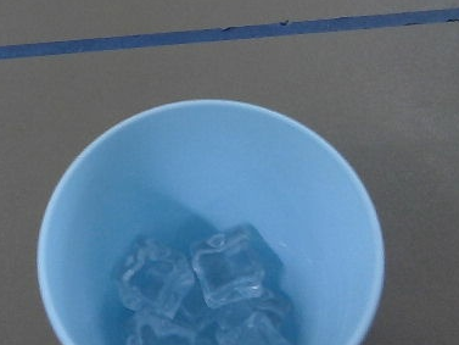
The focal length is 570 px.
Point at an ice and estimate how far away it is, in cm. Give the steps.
Position in the image: (155, 276)
Edge pixels: (137, 310), (172, 249)
Size in pixels = √((172 - 137)² + (310 - 249)²) = 70 px
Actual size ≈ 2.1 cm
Depth = focal length × actual size / size in pixels = 570 × 2.1 / 70 = 17.1 cm
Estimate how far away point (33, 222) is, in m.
0.229
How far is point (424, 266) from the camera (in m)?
0.211
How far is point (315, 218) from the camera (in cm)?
15.9
